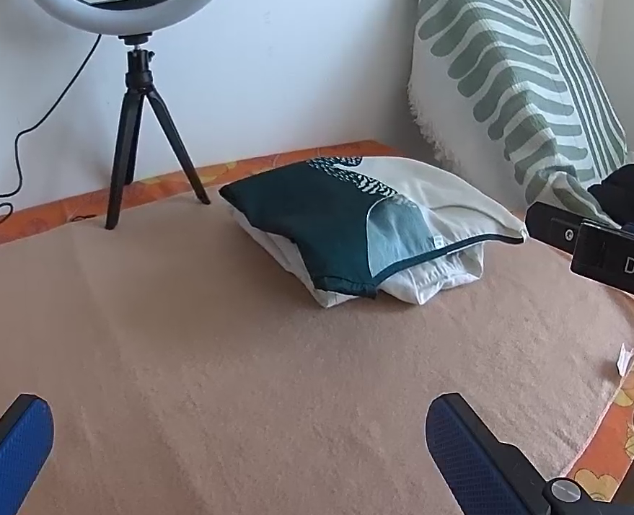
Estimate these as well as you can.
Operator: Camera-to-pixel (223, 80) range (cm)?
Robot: 60.7
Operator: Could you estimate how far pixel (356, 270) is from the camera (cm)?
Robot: 37.9
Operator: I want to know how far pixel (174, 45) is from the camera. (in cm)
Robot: 53.0
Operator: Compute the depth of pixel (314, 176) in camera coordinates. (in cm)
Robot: 47.9
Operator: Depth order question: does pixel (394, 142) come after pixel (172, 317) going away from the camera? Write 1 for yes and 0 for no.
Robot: 1
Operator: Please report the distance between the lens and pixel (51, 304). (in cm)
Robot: 34.4
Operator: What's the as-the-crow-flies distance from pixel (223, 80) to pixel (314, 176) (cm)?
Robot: 25.0
